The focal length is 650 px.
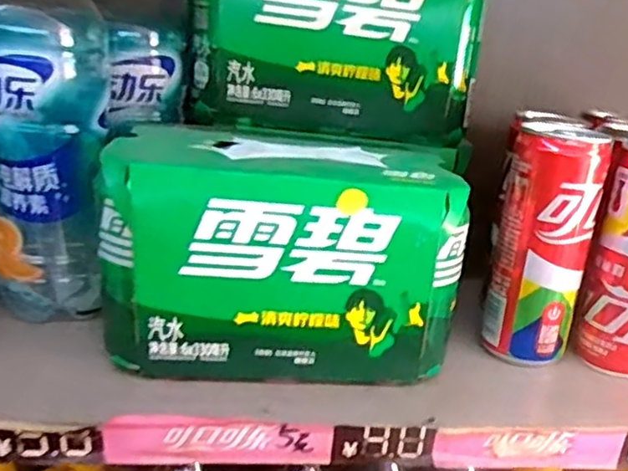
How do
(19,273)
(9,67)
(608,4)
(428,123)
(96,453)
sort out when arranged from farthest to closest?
(608,4) → (428,123) → (19,273) → (9,67) → (96,453)

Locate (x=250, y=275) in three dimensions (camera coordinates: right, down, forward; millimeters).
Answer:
(-31, 21, 338)

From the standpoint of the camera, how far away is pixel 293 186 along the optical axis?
32.9 centimetres

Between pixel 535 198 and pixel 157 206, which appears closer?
pixel 157 206

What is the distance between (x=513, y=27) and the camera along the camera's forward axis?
0.613 metres

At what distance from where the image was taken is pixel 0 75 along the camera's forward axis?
364 millimetres

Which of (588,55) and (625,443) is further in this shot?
(588,55)

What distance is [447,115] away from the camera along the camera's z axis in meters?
0.447

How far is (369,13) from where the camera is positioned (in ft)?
1.390

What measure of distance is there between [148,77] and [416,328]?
0.756 feet

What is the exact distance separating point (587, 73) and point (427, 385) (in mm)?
413

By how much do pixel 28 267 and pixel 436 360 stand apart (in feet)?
0.794

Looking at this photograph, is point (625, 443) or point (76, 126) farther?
point (76, 126)

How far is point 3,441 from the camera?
0.326 m

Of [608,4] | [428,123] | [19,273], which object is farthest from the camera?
[608,4]

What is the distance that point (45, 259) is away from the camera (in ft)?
1.321

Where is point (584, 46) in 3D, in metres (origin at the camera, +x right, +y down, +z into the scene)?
(0.264, -0.183, 0.623)

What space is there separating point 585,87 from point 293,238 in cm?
44.0

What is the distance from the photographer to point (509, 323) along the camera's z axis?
1.288 feet

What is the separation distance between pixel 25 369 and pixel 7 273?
0.213 feet

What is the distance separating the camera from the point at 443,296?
356mm

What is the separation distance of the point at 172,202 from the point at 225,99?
134mm

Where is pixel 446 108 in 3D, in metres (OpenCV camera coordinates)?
(0.091, -0.085, 0.442)
